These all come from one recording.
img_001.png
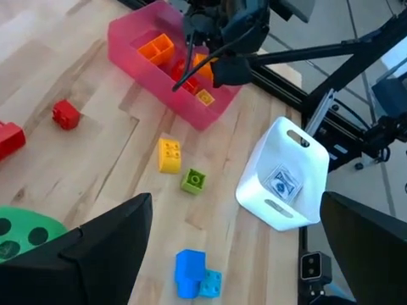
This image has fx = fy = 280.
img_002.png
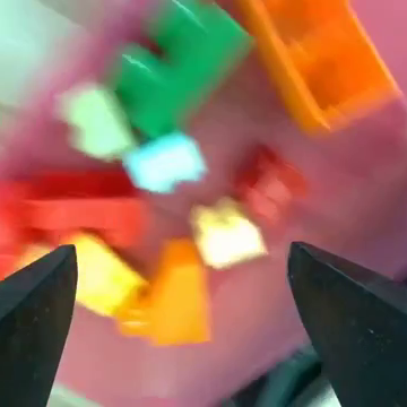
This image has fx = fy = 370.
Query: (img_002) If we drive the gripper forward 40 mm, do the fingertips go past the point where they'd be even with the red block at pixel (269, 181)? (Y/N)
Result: N
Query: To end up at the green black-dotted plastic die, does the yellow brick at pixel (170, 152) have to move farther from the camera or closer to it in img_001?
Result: Closer
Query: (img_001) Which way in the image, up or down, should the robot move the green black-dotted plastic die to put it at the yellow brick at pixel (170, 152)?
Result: Up
